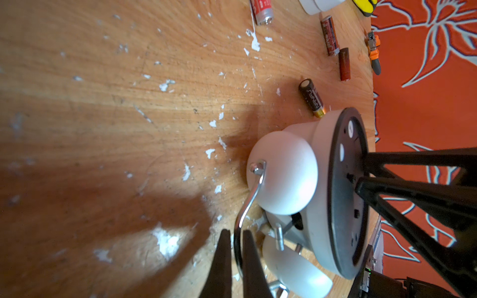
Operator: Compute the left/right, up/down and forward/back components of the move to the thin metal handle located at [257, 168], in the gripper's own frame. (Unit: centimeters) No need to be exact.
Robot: Right by 1 cm / up by 3 cm / forward by 2 cm
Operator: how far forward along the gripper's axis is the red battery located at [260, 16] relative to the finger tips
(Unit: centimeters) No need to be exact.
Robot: 9 cm
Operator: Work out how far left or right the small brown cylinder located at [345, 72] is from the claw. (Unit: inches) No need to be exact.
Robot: Right by 7 in
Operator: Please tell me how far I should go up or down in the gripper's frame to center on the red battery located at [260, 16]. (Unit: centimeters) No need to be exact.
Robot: Up by 11 cm
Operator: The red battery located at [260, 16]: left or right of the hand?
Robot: Right
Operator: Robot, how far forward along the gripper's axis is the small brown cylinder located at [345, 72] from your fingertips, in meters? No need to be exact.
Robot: 0.24 m
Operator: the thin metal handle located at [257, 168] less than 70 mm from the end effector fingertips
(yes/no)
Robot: Yes
